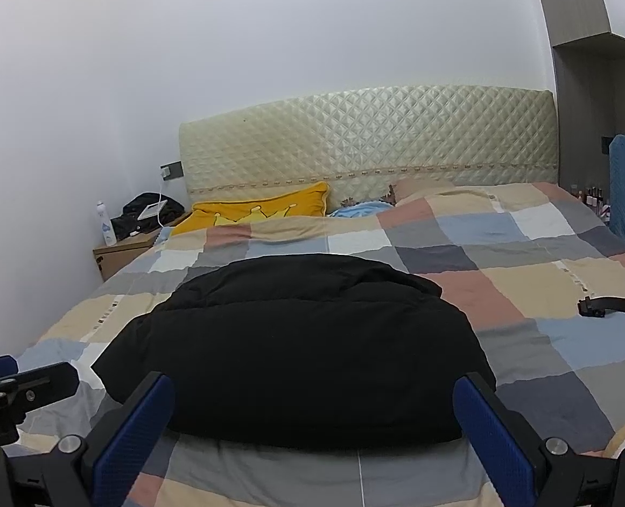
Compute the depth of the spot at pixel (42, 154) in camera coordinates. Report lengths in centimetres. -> roughly 104.4 cm
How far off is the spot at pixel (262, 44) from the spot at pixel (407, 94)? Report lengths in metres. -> roughly 0.666 m
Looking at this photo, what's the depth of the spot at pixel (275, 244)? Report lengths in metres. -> roughly 1.047 m
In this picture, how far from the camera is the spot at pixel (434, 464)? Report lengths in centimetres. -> roughly 30.4 cm
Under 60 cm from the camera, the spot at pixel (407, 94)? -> nope
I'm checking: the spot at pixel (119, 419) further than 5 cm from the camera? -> yep
